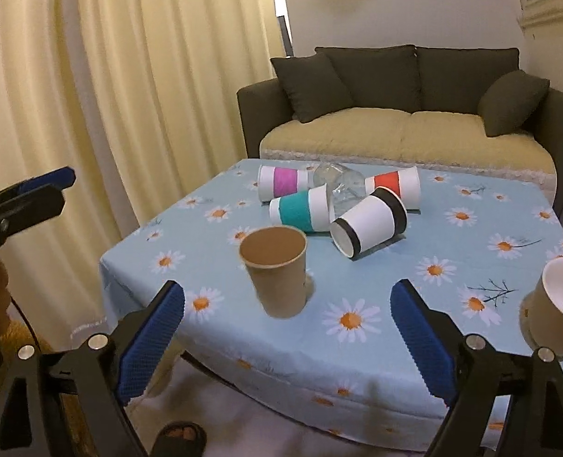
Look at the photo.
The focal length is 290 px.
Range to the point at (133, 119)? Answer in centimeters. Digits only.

90.2

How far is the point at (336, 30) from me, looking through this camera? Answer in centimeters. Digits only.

129.7

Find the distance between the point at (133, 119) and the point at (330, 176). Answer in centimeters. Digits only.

83.0

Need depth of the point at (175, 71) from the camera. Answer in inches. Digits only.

38.2

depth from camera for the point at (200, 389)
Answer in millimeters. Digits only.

645

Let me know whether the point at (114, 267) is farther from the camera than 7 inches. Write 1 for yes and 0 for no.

1

